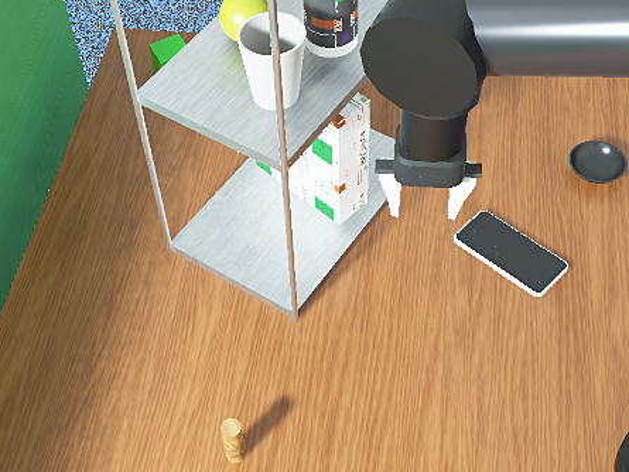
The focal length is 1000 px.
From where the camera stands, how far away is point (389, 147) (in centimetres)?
150.1

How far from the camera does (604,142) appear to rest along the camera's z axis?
4.885 feet

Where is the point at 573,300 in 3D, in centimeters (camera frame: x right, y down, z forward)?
(33.8, 8.4, 134.5)

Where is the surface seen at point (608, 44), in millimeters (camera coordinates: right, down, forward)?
(211, -138, 737)

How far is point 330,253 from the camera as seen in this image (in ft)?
4.536

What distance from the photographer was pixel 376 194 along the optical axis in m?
1.446

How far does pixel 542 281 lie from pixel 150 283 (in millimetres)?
527

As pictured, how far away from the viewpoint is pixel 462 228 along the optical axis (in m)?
1.413

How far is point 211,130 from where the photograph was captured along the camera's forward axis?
1.130 meters

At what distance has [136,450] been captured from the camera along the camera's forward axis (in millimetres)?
1224

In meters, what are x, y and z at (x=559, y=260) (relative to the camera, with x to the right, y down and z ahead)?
(0.327, 0.033, 1.375)

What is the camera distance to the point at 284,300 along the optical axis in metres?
1.337

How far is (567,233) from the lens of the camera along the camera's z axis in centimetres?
141.3
